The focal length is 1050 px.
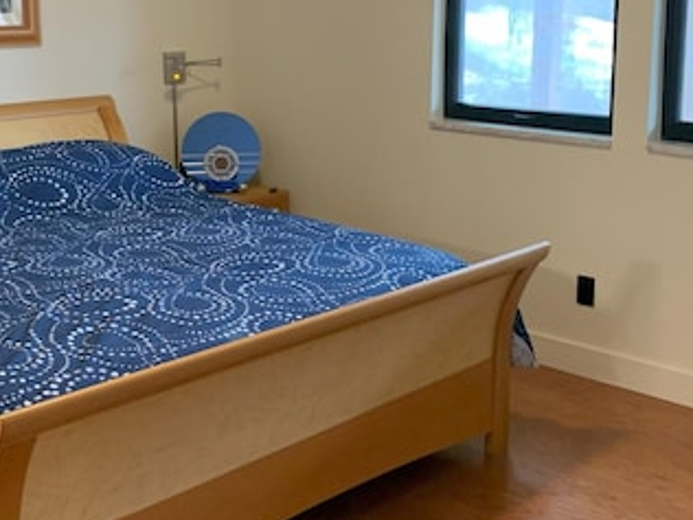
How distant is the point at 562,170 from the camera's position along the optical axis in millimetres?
3812

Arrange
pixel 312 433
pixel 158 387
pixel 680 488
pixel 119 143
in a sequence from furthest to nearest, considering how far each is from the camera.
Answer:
pixel 119 143 > pixel 680 488 > pixel 312 433 > pixel 158 387

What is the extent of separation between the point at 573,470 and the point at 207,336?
4.31ft

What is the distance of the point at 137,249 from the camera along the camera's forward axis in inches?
123

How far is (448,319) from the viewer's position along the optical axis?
2909mm

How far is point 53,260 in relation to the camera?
2.98 metres

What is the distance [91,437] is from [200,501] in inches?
15.9

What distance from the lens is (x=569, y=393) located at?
375cm

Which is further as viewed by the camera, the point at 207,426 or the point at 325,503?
the point at 325,503

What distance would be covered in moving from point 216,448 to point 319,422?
34 cm

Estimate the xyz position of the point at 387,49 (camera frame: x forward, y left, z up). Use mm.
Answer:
(4187, -162, 843)

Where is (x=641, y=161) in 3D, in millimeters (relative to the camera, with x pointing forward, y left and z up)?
(3607, -989, 336)

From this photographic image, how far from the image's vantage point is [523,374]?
3.93m

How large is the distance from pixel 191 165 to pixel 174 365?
96.1 inches

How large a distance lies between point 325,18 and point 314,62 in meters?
0.20

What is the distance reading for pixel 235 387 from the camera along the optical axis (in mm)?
2339

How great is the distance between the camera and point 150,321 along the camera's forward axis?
8.11 feet

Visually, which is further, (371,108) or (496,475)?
(371,108)

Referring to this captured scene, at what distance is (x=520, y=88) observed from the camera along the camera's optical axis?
13.1 feet

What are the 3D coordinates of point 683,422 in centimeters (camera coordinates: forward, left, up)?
(353, -108, -51)

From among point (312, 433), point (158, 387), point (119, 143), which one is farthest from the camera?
point (119, 143)

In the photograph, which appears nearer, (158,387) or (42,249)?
(158,387)
